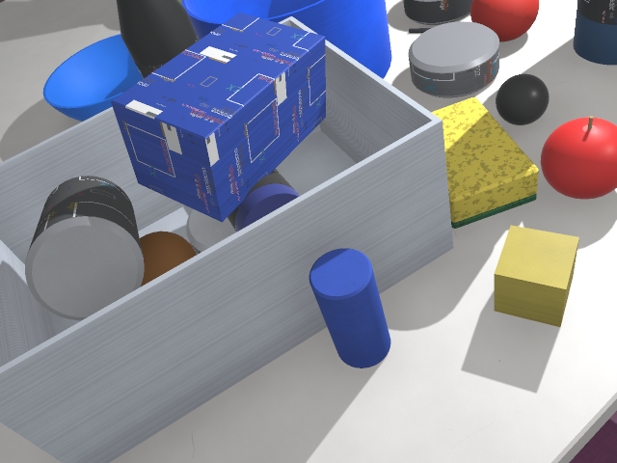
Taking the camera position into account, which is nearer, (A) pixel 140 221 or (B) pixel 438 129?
(B) pixel 438 129

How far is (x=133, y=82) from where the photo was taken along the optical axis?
70.5cm

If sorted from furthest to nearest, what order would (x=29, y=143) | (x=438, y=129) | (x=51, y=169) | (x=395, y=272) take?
1. (x=29, y=143)
2. (x=51, y=169)
3. (x=395, y=272)
4. (x=438, y=129)

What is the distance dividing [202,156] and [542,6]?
469mm

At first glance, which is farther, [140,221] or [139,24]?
[140,221]

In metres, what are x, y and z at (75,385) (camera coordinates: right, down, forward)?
(-0.131, 0.087, 0.318)

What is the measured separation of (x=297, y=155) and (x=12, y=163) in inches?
9.46

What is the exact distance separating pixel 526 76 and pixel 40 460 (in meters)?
0.47

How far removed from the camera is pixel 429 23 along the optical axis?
0.63 metres

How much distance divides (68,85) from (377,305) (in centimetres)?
52.6

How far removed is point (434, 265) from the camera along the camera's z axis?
0.42 m

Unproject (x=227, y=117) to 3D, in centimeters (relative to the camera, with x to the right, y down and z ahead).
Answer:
(-4.6, -6.5, 31.9)

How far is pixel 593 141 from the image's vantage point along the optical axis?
38.6 cm

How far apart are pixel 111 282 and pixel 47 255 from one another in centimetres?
3.9

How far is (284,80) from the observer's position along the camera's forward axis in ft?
1.17

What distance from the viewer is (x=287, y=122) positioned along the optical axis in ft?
1.25

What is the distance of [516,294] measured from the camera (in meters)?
0.35

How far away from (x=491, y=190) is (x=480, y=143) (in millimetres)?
49

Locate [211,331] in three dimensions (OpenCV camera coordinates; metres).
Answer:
(-0.060, 0.061, 0.346)

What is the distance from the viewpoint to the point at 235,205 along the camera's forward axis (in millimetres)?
362

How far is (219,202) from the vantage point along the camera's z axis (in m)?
0.34

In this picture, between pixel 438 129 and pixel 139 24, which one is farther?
pixel 139 24

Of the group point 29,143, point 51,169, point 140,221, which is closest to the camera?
point 51,169
